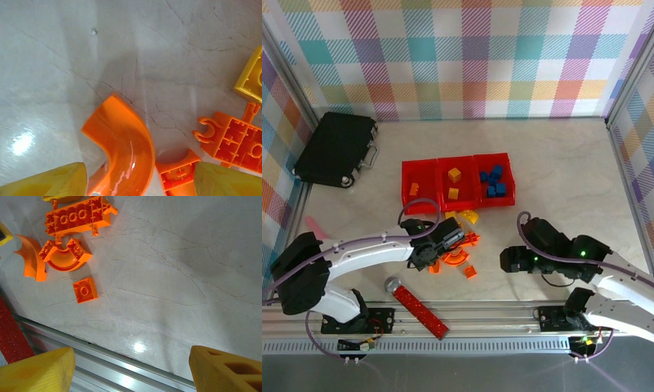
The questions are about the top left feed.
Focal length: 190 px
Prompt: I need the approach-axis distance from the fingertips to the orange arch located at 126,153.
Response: 32 millimetres

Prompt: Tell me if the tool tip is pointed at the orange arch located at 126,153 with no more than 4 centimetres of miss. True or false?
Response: true

